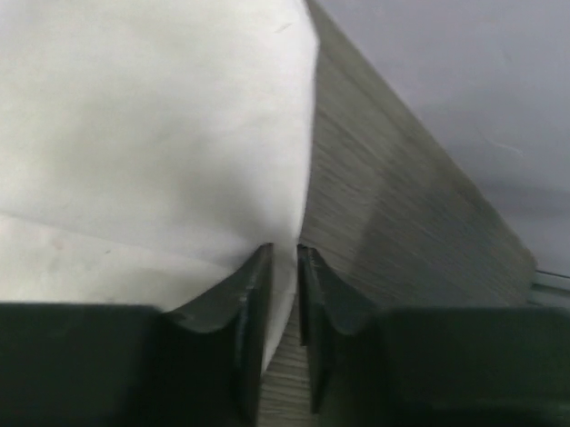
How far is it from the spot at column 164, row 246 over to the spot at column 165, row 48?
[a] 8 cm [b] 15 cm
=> a
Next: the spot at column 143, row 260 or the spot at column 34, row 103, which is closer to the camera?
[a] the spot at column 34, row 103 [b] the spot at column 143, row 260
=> a
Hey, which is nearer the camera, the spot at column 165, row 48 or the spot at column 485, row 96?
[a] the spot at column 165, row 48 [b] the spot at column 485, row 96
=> a
